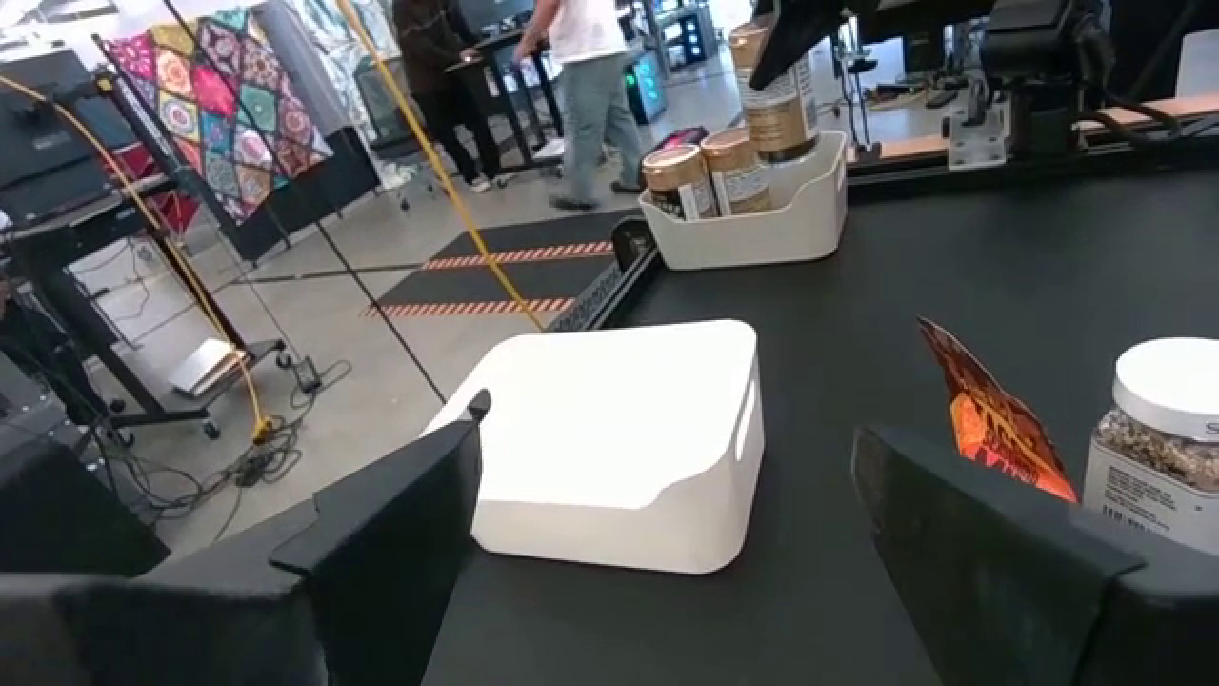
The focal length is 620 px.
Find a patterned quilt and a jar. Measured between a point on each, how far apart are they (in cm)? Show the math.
Patterned quilt: pixel (214, 86), depth ≈ 427.3 cm
Jar: pixel (738, 172), depth ≈ 58.4 cm
Offset across the image ≈ 336.1 cm
Depth offset = 427.3 - 58.4 = 368.9 cm
Total distance = √(offset across the image² + depth offset²) = √(336.1² + 368.9²) = 499.0 cm
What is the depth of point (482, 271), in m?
3.171
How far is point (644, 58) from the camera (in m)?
4.585
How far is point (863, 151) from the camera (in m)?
0.745
